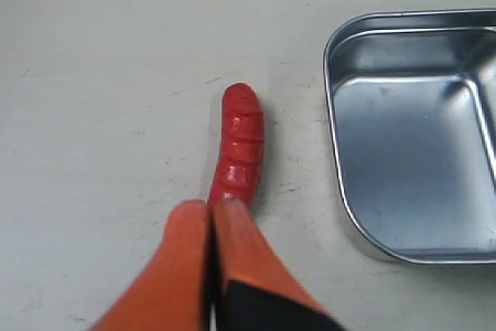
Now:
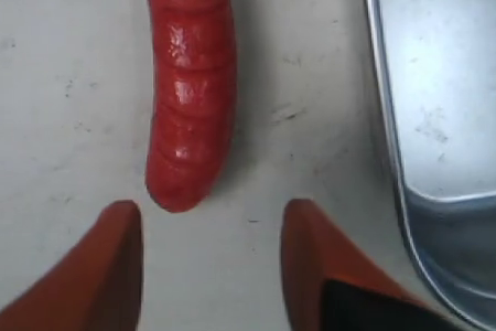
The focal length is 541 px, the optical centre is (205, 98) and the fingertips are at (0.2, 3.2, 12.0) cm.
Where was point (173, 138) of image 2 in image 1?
[228, 172]
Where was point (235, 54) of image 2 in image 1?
[263, 145]
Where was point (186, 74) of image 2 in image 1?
[239, 141]
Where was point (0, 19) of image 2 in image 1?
[139, 119]
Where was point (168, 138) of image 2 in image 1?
[224, 173]
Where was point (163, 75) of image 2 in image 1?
[226, 142]
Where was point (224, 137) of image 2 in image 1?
[254, 181]
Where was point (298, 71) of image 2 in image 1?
[296, 165]
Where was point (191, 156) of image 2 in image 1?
[236, 182]
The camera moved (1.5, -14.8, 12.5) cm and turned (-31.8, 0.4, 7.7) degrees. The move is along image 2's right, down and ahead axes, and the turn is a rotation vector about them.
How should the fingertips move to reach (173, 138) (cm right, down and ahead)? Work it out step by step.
Same point in image 1: (228, 172)
Lens distortion: small
With the camera's turn undone = (228, 172) rotated by (31.8, -0.4, -7.7) degrees = (215, -146)
Disparity in y = -146 - 138 = -284 px
Pixels from centre = -146 - 98 = -244 px
Depth = (focal length * move down - pixels from centre * move ahead) / disparity = (541 * (-14.8) - (-244) * 12.5) / (-284) = (-8006.8 - (-3050)) / (-284) = -4956.8 / (-284) = 17.5 cm
Right of the camera = (x - centre x) * depth / focal length = (173 - 205) * 17.5 / 541 = -1.0 cm
Down from the camera = (y - centre y) * depth / focal length = (138 - 98) * 17.5 / 541 = 1.3 cm
From the fingertips = (right, down, depth) - fingertips = (-1.0, 1.3, 17.5) - (0.2, 3.2, 12.0) = (-1.2, -1.9, 5.5) cm
Would closing now pinch that exact spot? no
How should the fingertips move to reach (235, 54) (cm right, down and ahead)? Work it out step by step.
Same point in image 1: (263, 145)
Lens distortion: small
With the camera's turn undone = (263, 145) rotated by (31.8, -0.4, -7.7) degrees = (250, -184)
Disparity in y = -184 - 54 = -238 px
Pixels from centre = -184 - 98 = -282 px
Depth = (focal length * move down - pixels from centre * move ahead) / disparity = (541 * (-14.8) - (-282) * 12.5) / (-238) = (-8006.8 - (-3525)) / (-238) = -4481.8 / (-238) = 18.8 cm
Right of the camera = (x - centre x) * depth / focal length = (235 - 205) * 18.8 / 541 = 1.0 cm
Down from the camera = (y - centre y) * depth / focal length = (54 - 98) * 18.8 / 541 = -1.5 cm
From the fingertips = (right, down, depth) - fingertips = (1.0, -1.5, 18.8) - (0.2, 3.2, 12.0) = (0.8, -4.7, 6.8) cm
Would closing now pinch that exact spot? no
